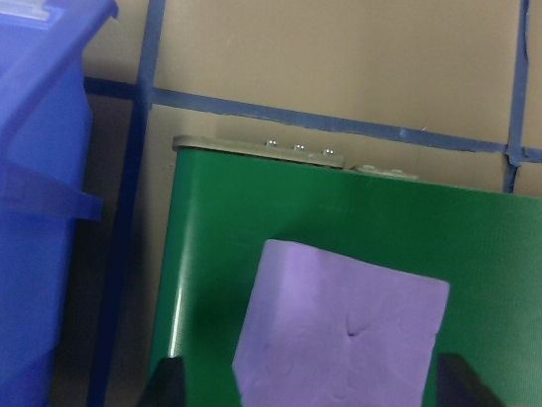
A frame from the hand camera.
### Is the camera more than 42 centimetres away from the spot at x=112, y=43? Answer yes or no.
No

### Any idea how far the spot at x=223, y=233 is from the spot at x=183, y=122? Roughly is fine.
I get 10 centimetres.

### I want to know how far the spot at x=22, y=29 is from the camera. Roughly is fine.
I'd estimate 20 centimetres.

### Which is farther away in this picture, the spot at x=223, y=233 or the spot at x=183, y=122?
Looks like the spot at x=183, y=122.

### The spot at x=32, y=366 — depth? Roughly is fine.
21 centimetres or so.

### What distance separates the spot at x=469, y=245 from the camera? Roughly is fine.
Looks like 22 centimetres.

